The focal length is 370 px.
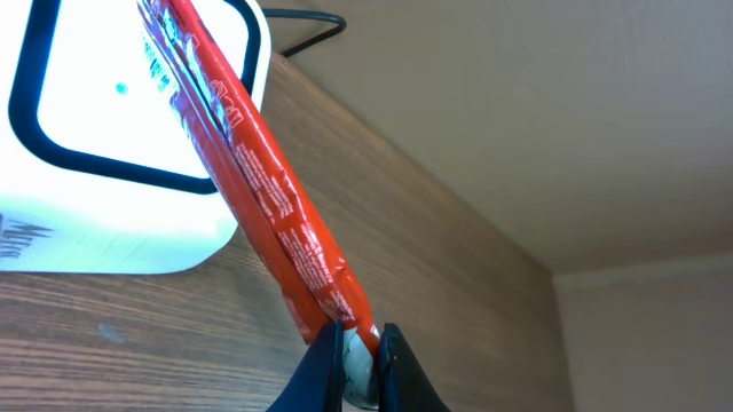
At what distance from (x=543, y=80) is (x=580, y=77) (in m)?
0.027

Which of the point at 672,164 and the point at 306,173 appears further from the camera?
the point at 672,164

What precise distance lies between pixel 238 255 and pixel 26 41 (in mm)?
142

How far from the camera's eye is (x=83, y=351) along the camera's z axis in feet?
0.509

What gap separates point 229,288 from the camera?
0.214 m

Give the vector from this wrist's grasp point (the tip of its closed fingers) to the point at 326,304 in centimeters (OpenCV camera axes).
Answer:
(-0.9, -0.9, 0.1)

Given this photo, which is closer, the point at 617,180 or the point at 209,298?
the point at 209,298

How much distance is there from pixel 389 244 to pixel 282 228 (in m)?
0.254

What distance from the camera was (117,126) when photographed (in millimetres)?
123

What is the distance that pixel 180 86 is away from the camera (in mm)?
106

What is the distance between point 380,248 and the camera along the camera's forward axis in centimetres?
33.5

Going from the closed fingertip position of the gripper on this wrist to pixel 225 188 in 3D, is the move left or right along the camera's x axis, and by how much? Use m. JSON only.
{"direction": "left", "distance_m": 0.040}

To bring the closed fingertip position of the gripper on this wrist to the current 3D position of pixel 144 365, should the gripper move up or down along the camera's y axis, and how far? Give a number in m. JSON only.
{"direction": "down", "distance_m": 0.040}

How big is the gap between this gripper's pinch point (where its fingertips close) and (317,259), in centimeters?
2.4

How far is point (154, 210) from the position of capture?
0.133 meters

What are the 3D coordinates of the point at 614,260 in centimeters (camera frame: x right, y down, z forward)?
(43.4, 9.6, 63.6)

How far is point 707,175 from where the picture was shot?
15.61 inches

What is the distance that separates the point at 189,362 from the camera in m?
0.186

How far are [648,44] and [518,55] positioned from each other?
0.088m

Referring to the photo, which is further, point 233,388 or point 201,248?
point 233,388

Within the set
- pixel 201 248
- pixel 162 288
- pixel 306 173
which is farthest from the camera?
pixel 306 173

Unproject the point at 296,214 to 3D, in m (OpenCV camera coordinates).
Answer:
(-0.018, 0.003, 0.099)

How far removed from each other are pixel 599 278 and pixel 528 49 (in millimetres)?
567

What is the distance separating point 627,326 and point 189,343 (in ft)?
2.337

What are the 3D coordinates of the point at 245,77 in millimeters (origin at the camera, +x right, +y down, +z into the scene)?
(-50, -55, 159)

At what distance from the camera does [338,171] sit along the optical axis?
31.8 cm

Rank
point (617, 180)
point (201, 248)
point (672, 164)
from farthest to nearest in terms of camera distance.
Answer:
1. point (617, 180)
2. point (672, 164)
3. point (201, 248)
